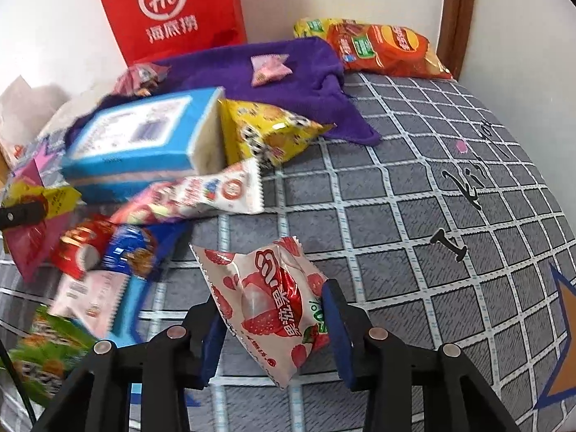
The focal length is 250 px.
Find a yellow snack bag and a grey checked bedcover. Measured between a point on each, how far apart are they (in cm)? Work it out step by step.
Yellow snack bag: pixel (269, 134), depth ≈ 17.9 cm
Grey checked bedcover: pixel (417, 228), depth ≈ 16.6 cm
Difference in the image plane ≈ 12.9 cm
Depth difference = 17.9 − 16.6 = 1.3 cm
Total distance = √(difference in the image plane² + depth difference²) = √(12.9² + 1.3²) = 13.0 cm
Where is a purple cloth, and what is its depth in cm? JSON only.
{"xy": [306, 76], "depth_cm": 29.9}
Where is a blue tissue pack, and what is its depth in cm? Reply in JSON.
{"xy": [141, 138], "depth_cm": 16.5}
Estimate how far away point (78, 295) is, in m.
0.14
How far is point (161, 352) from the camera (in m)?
0.07
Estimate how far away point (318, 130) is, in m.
0.18
